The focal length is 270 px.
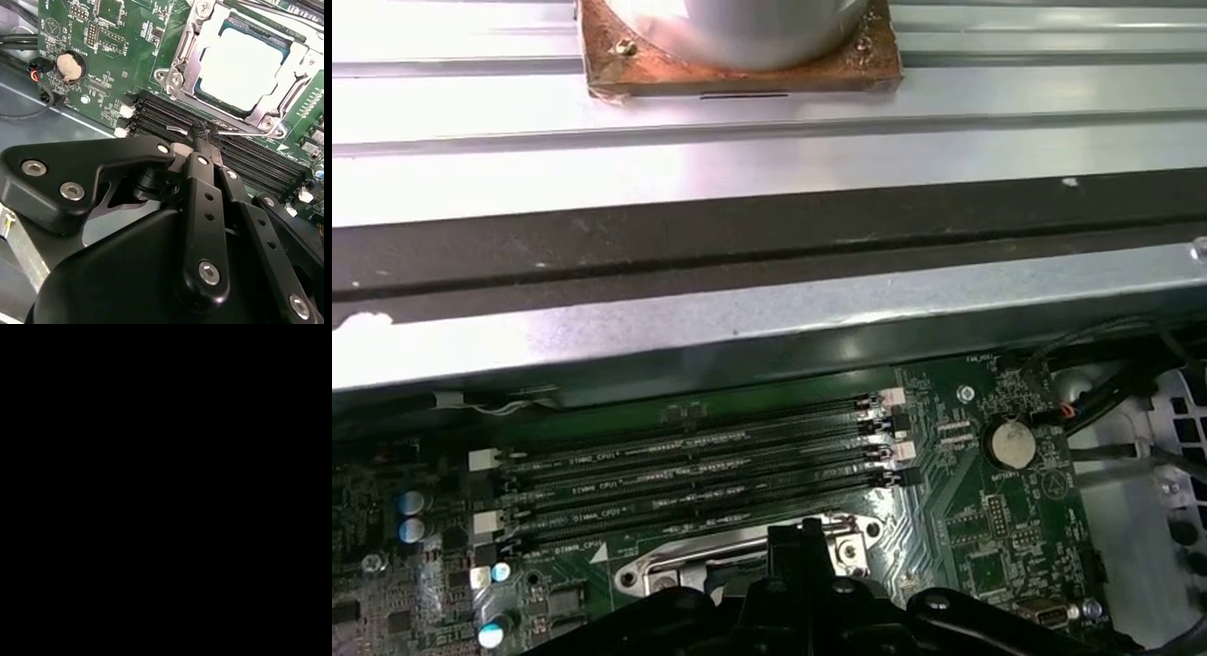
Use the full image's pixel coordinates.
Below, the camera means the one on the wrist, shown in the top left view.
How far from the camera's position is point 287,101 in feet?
0.552

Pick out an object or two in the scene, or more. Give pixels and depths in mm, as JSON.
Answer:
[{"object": "cpu cover", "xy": [191, 50], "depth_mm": 167}]

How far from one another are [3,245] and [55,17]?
169mm

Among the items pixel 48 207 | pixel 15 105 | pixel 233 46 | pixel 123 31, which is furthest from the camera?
pixel 15 105

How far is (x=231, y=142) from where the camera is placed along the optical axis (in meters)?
0.201

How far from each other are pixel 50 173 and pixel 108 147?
26mm

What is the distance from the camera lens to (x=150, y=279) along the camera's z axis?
0.063 m

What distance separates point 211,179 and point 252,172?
0.379 ft

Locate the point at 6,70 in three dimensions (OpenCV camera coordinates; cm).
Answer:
(-13.8, -8.2, 24.5)

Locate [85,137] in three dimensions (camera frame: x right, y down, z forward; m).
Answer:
(-0.061, -0.020, 0.219)

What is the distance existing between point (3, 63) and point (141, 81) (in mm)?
139

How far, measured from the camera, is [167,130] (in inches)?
8.35

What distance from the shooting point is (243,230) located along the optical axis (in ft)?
0.291

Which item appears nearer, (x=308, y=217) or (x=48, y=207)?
(x=48, y=207)

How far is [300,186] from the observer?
194mm

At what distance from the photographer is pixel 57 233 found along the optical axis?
7.1cm

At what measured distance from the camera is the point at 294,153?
0.192m

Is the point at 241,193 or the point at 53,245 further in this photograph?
the point at 241,193
